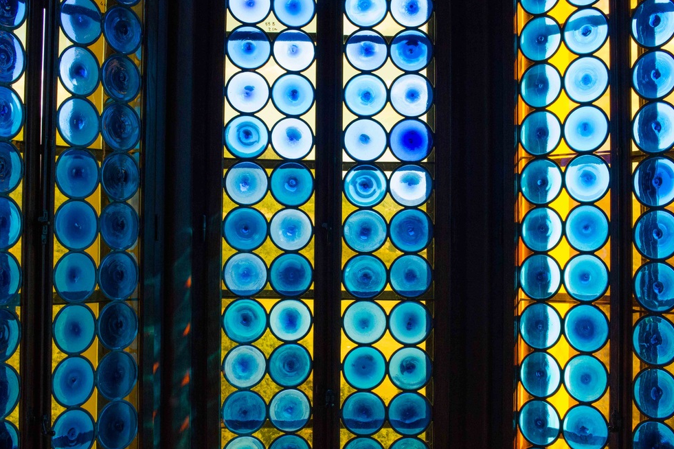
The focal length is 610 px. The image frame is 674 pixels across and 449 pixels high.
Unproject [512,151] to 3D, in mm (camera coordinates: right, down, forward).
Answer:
(924, -386, 3246)

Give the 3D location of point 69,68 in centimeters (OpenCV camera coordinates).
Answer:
(-120, -70, 274)

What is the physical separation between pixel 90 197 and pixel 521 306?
2.22 meters

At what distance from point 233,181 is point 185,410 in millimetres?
1234

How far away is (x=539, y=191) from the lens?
3214mm

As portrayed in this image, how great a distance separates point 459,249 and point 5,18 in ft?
7.88

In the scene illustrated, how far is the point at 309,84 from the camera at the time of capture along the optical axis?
3.37 metres

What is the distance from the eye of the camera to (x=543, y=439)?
318cm

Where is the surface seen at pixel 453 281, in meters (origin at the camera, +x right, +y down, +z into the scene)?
(0.63, 0.30, 3.31)

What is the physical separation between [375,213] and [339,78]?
77 centimetres

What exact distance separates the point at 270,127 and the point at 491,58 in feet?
4.12

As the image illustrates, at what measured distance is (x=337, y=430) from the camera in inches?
130

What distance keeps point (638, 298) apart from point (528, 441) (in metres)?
0.93

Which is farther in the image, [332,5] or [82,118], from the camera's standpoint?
[332,5]

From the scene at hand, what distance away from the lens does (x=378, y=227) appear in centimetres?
335

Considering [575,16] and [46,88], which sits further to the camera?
[575,16]

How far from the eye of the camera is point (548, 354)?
10.4ft

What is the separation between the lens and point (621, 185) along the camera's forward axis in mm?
3018

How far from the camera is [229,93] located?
3.35m

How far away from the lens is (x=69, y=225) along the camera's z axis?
2.72 m
